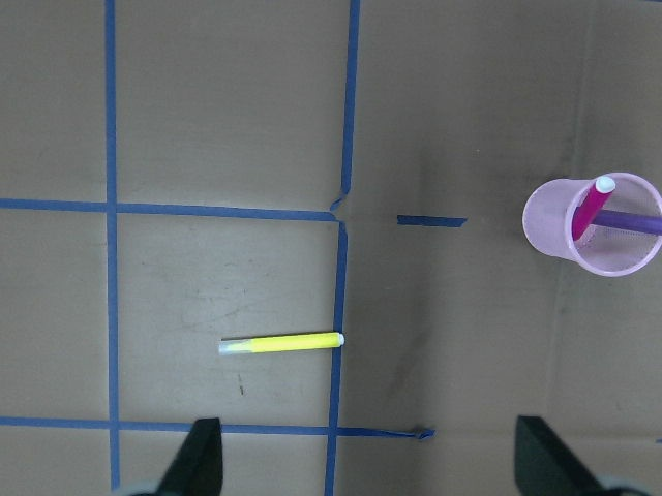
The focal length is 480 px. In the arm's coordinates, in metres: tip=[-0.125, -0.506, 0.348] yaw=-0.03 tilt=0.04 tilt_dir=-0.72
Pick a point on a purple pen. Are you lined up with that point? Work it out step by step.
Purple pen: pixel (630, 219)
Going straight down, the gripper lands at: (335, 261)
Gap right in the image ≈ 0.258 m
Gap up in the image ≈ 0.048 m
Image right, in the arm's axes = (cos(yaw), sin(yaw)) = (cos(-0.03), sin(-0.03)) = (1.000, -0.030)
Image up, in the arm's axes = (-sin(yaw), cos(yaw)) = (0.030, 1.000)
Move = gap right · image right + gap up · image up = 0.258 · (1.000, -0.030) + 0.048 · (0.030, 1.000) = (0.259, 0.040) m
Target = tip + move = (-0.125, -0.506) + (0.259, 0.040) = (0.134, -0.466) m
Distance to move = √(0.259² + 0.040²) = 0.262 m
Lined up (within 0.02 m)? 0.262 ≥ 0.02, so no
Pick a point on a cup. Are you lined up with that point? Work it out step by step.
Cup: pixel (554, 233)
Going straight down, the gripper lands at: (335, 261)
Gap right in the image ≈ 0.200 m
Gap up in the image ≈ 0.035 m
Image right, in the arm's axes = (cos(yaw), sin(yaw)) = (cos(-0.03), sin(-0.03)) = (1.000, -0.030)
Image up, in the arm's axes = (-sin(yaw), cos(yaw)) = (0.030, 1.000)
Move = gap right · image right + gap up · image up = 0.200 · (1.000, -0.030) + 0.035 · (0.030, 1.000) = (0.201, 0.029) m
Target = tip + move = (-0.125, -0.506) + (0.201, 0.029) = (0.076, -0.477) m
Distance to move = √(0.201² + 0.029²) = 0.203 m
Lined up (within 0.02 m)? 0.203 ≥ 0.02, so no
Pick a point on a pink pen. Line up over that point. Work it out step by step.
Pink pen: pixel (589, 209)
Going straight down, the gripper lands at: (335, 261)
Gap right in the image ≈ 0.217 m
Gap up in the image ≈ 0.058 m
Image right, in the arm's axes = (cos(yaw), sin(yaw)) = (cos(-0.03), sin(-0.03)) = (1.000, -0.030)
Image up, in the arm's axes = (-sin(yaw), cos(yaw)) = (0.030, 1.000)
Move = gap right · image right + gap up · image up = 0.217 · (1.000, -0.030) + 0.058 · (0.030, 1.000) = (0.219, 0.051) m
Target = tip + move = (-0.125, -0.506) + (0.219, 0.051) = (0.094, -0.455) m
Distance to move = √(0.219² + 0.051²) = 0.225 m
Already lined up (within 0.02 m)? 0.225 ≥ 0.02, so no
